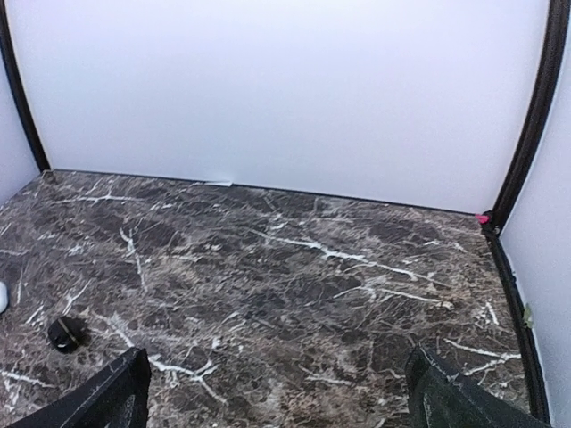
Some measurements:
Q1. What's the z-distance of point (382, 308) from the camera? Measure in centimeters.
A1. 36.5 cm

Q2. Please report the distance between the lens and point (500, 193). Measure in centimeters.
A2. 48.5 cm

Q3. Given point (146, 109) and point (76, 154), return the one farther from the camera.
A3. Point (76, 154)

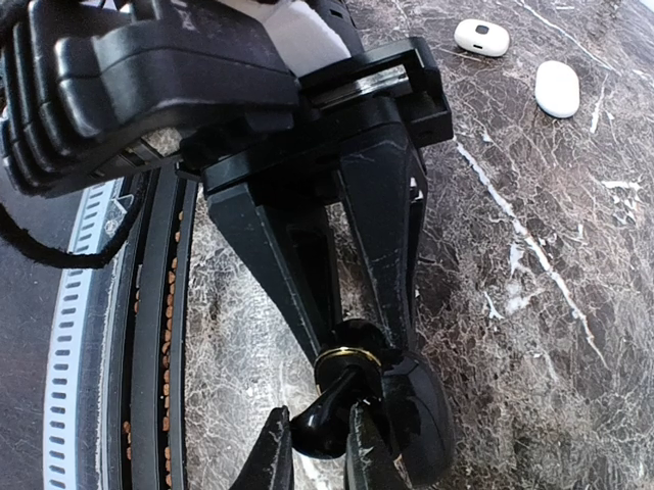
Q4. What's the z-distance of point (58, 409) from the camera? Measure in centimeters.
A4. 18.3 cm

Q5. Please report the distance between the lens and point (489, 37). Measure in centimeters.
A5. 25.6 cm

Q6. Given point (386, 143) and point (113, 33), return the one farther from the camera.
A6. Point (386, 143)

